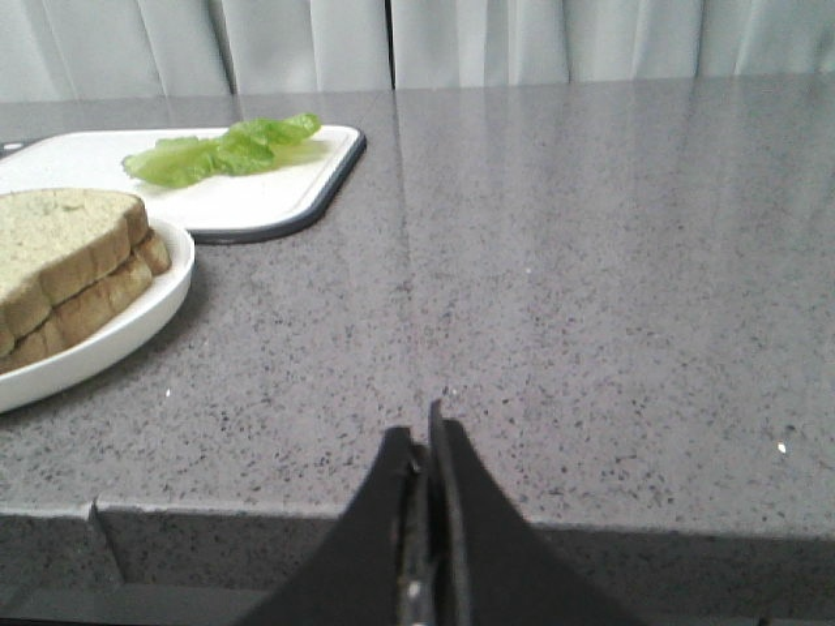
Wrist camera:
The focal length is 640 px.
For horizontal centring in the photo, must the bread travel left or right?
right
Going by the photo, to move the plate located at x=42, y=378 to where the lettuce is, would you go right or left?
right
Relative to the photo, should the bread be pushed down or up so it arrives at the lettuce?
up
